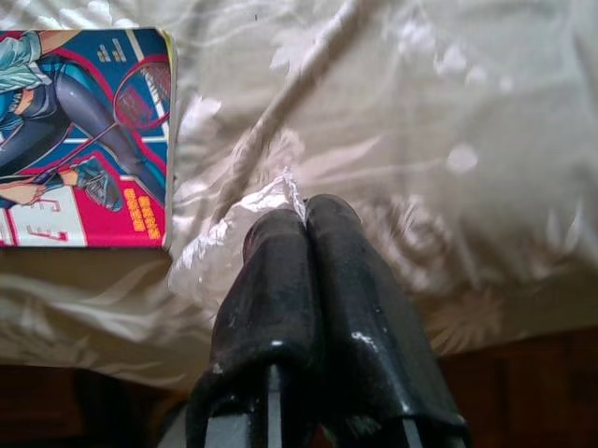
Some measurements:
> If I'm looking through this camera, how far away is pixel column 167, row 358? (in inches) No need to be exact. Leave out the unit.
12
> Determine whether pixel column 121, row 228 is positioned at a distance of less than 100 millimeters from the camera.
no
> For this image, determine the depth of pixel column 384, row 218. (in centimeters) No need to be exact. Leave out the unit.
27
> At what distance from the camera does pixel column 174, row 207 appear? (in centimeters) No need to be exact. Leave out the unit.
25
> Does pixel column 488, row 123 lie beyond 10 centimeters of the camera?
yes
